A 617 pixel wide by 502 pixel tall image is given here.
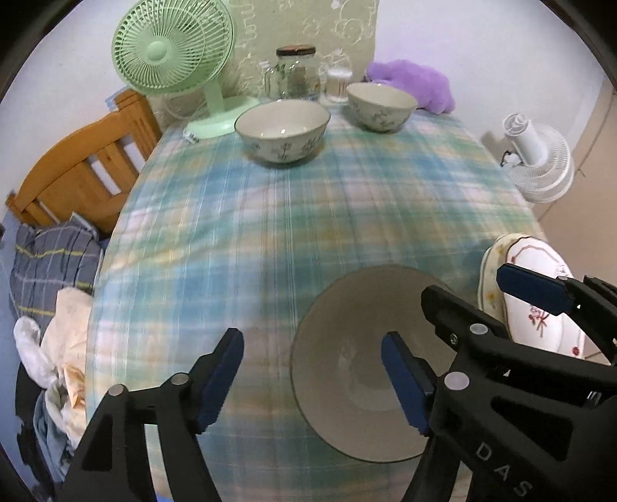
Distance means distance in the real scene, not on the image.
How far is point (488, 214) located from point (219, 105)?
519 millimetres

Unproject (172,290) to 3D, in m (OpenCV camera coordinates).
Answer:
(-0.150, 0.023, 0.225)

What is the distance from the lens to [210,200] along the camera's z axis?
28.5 centimetres

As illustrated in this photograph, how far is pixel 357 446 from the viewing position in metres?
0.104

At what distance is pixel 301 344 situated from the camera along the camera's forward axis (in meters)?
0.130

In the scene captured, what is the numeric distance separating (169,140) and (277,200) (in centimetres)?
33.8

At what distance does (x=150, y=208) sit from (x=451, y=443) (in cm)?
39.3

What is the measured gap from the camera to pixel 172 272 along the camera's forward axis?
0.771 ft

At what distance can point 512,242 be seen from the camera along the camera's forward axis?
0.634 feet

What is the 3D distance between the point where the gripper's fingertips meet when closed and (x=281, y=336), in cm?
8.2

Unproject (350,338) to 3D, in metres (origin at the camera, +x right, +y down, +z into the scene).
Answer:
(0.024, 0.043, 0.140)

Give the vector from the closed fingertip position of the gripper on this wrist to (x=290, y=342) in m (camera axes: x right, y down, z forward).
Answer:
(-0.017, 0.029, 0.071)

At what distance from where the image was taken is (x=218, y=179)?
30.5cm

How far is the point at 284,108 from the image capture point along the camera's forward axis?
294 mm

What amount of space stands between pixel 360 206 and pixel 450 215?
124 millimetres

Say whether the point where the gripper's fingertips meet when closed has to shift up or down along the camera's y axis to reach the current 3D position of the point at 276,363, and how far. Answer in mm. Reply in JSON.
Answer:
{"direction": "down", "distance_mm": 47}

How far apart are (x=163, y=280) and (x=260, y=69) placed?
498 millimetres

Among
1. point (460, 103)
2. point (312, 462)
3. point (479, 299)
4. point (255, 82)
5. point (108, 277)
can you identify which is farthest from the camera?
point (460, 103)

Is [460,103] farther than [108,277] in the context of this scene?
Yes

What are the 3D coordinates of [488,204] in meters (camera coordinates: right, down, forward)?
(0.275, -0.100, 0.281)

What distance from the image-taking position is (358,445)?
104mm

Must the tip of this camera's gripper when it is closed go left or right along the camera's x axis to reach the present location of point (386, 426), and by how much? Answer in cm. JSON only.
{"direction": "right", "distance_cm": 4.4}

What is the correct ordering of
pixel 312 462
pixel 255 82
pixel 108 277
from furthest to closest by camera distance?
pixel 255 82
pixel 108 277
pixel 312 462

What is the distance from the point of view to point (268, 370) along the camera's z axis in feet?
0.620

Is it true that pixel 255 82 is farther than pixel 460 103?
No

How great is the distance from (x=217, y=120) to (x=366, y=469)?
556 millimetres

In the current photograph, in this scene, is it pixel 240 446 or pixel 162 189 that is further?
pixel 162 189
